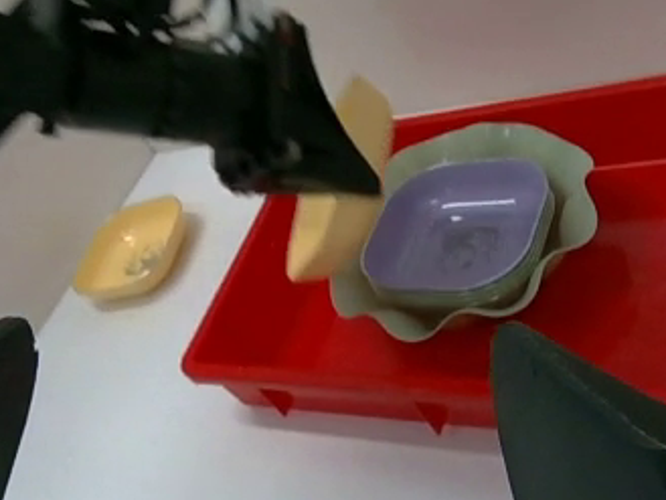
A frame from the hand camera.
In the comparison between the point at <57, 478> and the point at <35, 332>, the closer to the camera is the point at <57, 478>.
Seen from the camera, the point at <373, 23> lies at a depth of 31.4 inches.
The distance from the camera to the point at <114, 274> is 37.4 inches.
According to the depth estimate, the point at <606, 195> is 26.2 inches from the camera.
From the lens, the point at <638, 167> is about 26.3 inches away.
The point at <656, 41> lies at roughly 27.8 inches from the camera.
